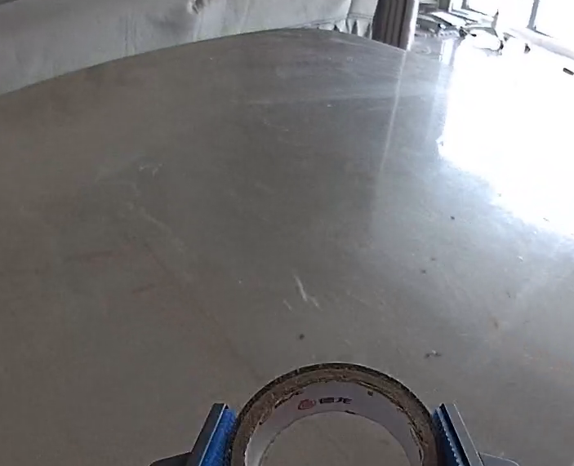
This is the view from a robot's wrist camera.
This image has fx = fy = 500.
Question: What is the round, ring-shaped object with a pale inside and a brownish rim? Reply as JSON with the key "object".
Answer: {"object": "roll of tape"}

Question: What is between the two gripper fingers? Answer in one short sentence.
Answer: A roll of tape is between the two gripper fingers.

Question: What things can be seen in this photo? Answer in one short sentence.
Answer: There is a smooth grey surface with bright glare, a roll of tape, two blue-edged gripper fingers, pale material along the back, and some clutter by a window.

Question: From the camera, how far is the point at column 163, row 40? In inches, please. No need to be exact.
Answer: roughly 53 inches

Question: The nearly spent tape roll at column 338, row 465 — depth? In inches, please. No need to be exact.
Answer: roughly 8 inches

